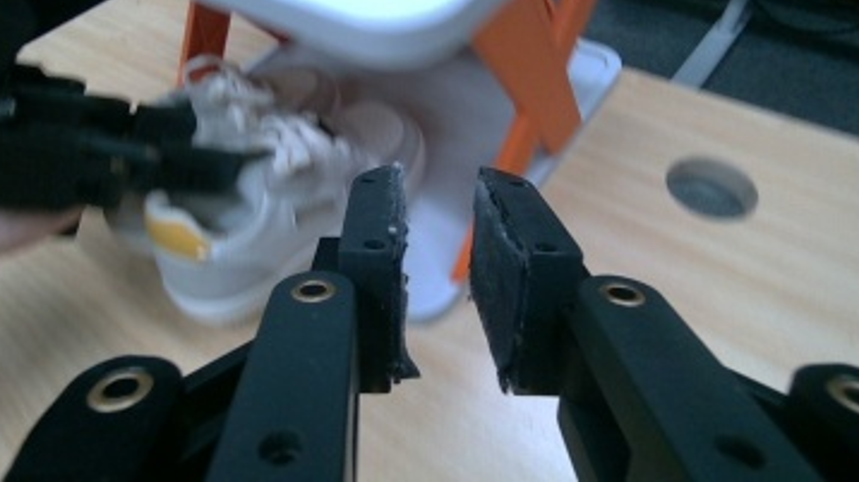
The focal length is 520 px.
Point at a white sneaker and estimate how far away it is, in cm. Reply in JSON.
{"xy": [236, 238], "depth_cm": 22.9}
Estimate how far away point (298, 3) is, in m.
0.147
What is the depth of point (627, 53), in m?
1.460
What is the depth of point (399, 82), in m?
0.378
